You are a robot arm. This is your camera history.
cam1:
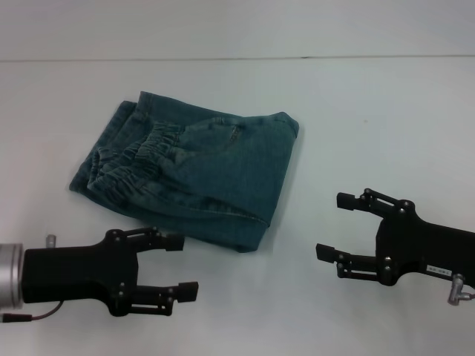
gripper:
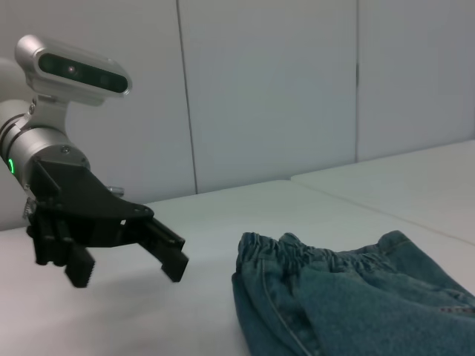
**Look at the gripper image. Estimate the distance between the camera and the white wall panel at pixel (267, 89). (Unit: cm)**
87.5 cm

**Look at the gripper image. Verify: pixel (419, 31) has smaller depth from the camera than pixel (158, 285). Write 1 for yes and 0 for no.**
0

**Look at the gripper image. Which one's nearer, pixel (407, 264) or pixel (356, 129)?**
pixel (407, 264)

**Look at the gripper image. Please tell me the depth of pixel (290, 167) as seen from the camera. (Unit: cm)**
94.1 cm

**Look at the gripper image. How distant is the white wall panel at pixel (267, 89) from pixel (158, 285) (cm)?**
49.7 cm

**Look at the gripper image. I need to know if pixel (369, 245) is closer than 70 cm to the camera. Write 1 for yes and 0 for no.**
1

